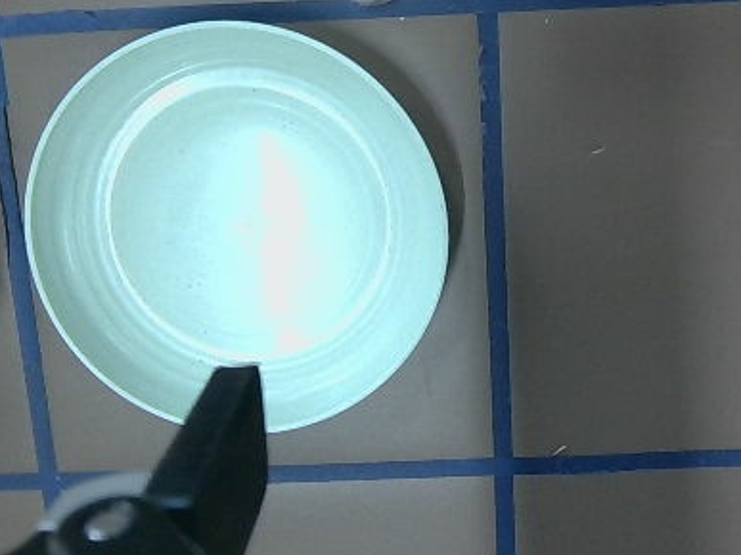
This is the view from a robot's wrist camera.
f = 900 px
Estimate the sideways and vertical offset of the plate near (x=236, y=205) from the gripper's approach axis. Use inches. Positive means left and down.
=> +5.1, +1.5
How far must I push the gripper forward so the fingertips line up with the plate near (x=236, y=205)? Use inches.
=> 10.7
